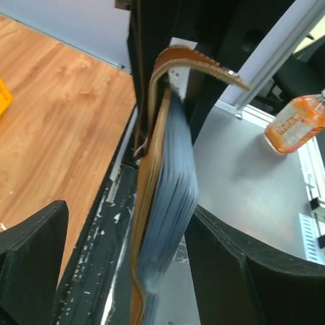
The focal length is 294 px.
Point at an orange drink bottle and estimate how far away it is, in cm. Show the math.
Pixel: (298, 122)
Endpoints: (289, 101), (317, 134)
Apparent size = sqrt((317 - 289)^2 + (134 - 101)^2) = 43 px
Actual size ≈ 10.9 cm
Depth = focal length * actual size / apparent size = 294 * 10.9 / 43 = 74.5 cm
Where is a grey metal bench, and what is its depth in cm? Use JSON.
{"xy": [250, 183], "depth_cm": 72.1}
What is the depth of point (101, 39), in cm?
86.4
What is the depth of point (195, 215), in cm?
11.9
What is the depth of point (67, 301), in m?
0.433
